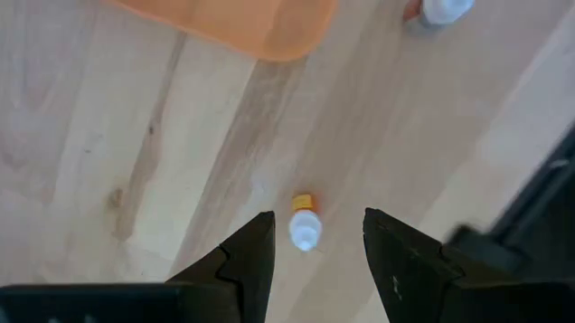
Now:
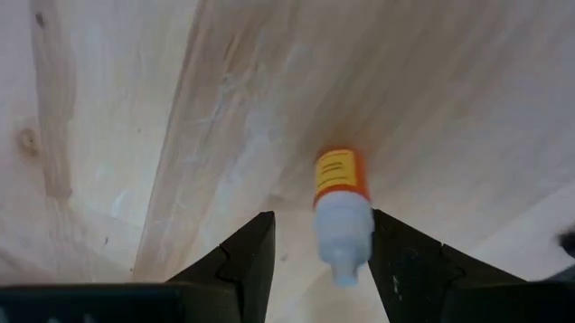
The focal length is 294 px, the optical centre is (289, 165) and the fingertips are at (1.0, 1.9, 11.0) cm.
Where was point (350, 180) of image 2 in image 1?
[308, 206]
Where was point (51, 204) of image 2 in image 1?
[112, 245]
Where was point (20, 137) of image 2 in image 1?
[112, 195]
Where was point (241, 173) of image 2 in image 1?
[246, 213]
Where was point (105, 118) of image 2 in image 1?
[170, 180]
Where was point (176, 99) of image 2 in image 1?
[215, 166]
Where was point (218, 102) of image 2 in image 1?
[236, 169]
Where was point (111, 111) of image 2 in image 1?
[175, 176]
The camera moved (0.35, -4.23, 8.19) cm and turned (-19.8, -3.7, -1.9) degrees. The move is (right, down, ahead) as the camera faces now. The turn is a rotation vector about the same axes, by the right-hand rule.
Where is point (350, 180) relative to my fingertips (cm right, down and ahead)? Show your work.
Match in image 1: (308, 206)
Lens distortion: small
Corrected for the turn = (308, 206) rotated by (19.8, 3.7, 1.9) degrees = (328, 104)
Parallax in y = 104 - 180 = -76 px
Pixels from centre = 104 - 165 = -61 px
Depth = (focal length · move down - pixels from centre · move ahead) / parallax = (294 · (-4.23) - (-61) · 8.19) / (-76) = (-1243.62 - (-499.59)) / (-76) = -744.03 / (-76) = 9.8 cm
Right of the camera = (x - centre x) · depth / focal length = (350 - 289) · 9.8 / 294 = 2.0 cm
Down from the camera = (y - centre y) · depth / focal length = (180 - 165) · 9.8 / 294 = 0.5 cm
Offset = (right, down, depth) - fingertips = (2.0, 0.5, 9.8) - (1.0, 1.9, 11.0) = (1.0, -1.4, -1.2) cm
Would the fingertips close on that exact spot? maybe
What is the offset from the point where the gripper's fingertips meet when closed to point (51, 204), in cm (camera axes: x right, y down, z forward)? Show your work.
Match in image 1: (112, 245)
Lens distortion: small
Corrected for the turn = (112, 245) rotated by (19.8, 3.7, 1.9) degrees = (141, 135)
Parallax in x = 141 - 51 = 90 px
Pixels from centre = 141 - 289 = -148 px
Depth = (focal length · move right - pixels from centre · move ahead) / parallax = (294 · 0.35 - (-148) · 8.19) / 90 = (102.9 - (-1212.12)) / 90 = 1315.02 / 90 = 14.6 cm
Right of the camera ≈ -12.0 cm
Down from the camera ≈ 2.0 cm
Offset = (right, down, depth) - fingertips = (-12.0, 2.0, 14.6) - (1.0, 1.9, 11.0) = (-13.0, 0.1, 3.6) cm
Would the fingertips close on that exact spot? no
